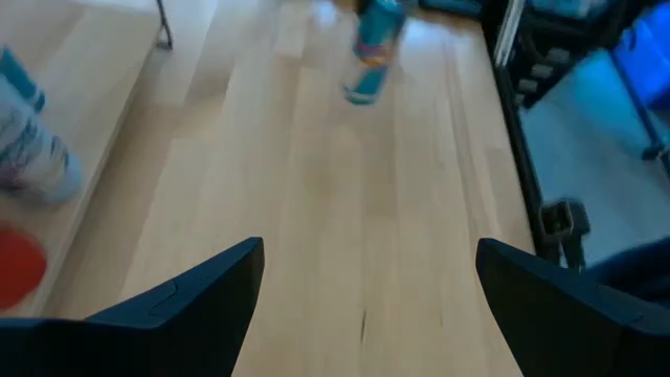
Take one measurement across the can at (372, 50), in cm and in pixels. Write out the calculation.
Actual size ~ 4.4 cm
Edges: (354, 45), (391, 57)
Size in the image = sqrt((391 - 354)**2 + (57 - 45)**2) = 39 px
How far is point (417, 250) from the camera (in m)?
0.402
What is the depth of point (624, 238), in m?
1.492
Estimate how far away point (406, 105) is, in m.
0.508
